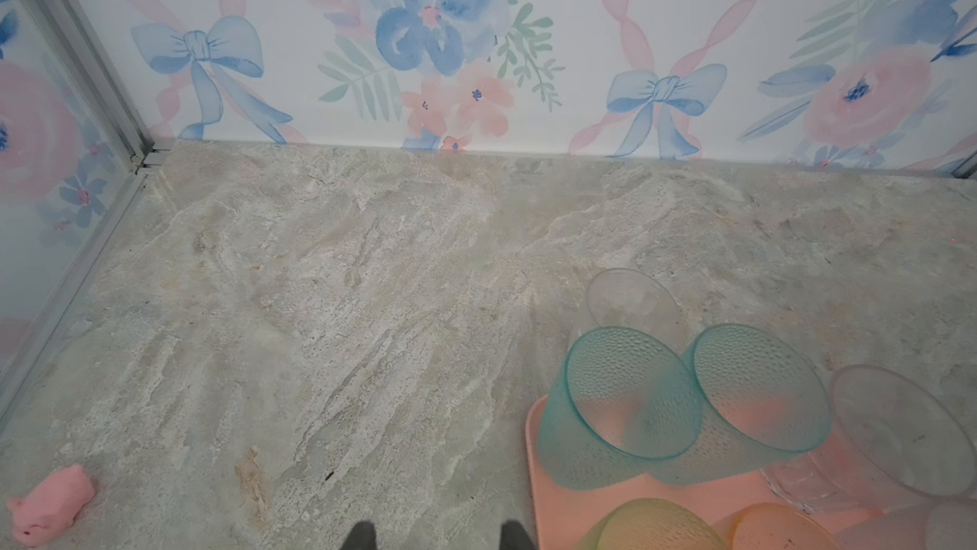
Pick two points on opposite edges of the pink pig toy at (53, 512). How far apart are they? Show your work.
Real size ~ 3.4 cm
Edges: (38, 485), (64, 530)
Size in the image = sqrt((64 - 38)**2 + (530 - 485)**2) = 52 px
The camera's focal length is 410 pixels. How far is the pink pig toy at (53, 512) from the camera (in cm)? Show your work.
Depth = focal length * real size / size in the image = 410 * 3.4 / 52 = 26.8 cm
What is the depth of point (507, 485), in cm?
31.7
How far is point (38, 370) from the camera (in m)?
0.351
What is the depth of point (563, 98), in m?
0.527
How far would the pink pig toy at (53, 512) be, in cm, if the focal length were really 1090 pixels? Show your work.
Depth = focal length * real size / size in the image = 1090 * 3.4 / 52 = 71.3 cm
